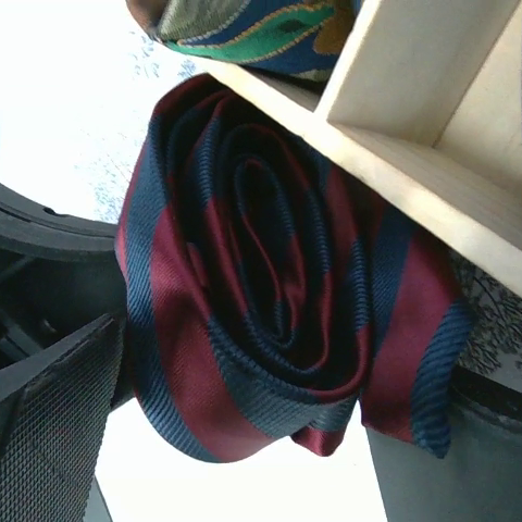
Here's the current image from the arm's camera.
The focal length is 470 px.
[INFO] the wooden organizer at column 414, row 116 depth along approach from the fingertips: 2.1 cm
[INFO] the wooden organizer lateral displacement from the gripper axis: Right 4.4 cm
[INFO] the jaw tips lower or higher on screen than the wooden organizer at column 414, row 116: Lower
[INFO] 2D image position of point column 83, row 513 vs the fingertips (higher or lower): Lower
